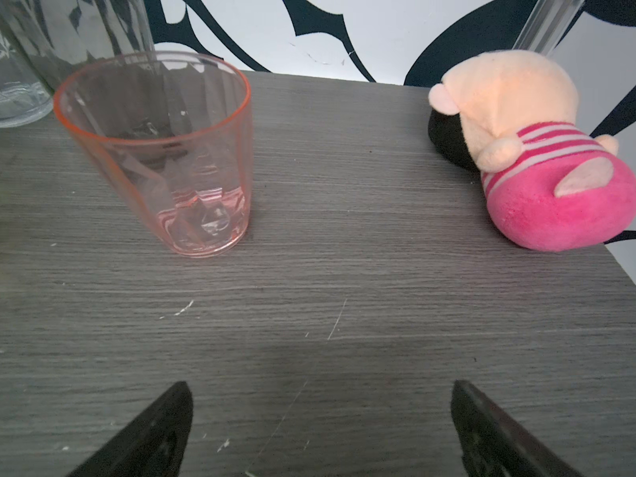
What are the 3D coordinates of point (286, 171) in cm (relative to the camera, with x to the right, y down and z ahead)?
(-2.8, -5.6, 24.3)

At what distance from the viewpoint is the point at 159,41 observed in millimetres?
355

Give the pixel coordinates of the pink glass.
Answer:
(173, 165)

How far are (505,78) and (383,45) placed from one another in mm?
214

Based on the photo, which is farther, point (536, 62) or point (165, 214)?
point (536, 62)

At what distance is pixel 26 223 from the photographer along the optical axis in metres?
0.19

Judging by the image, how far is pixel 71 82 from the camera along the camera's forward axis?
5.07 inches

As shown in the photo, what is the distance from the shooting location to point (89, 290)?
164mm

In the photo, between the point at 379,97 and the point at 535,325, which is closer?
the point at 535,325

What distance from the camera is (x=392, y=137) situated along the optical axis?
11.64 inches

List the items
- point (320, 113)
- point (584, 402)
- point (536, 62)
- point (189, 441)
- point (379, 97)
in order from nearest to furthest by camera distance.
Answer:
point (189, 441)
point (584, 402)
point (536, 62)
point (320, 113)
point (379, 97)

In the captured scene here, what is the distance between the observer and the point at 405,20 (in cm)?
34.6

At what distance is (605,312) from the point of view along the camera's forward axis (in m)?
0.19

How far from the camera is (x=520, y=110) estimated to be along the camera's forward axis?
7.73 inches

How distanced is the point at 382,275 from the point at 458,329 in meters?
0.06

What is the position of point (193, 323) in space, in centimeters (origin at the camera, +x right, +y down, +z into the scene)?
(-7.2, 4.6, 15.8)

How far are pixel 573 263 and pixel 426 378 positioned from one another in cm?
16.7

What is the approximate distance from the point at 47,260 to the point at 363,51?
39.6 cm
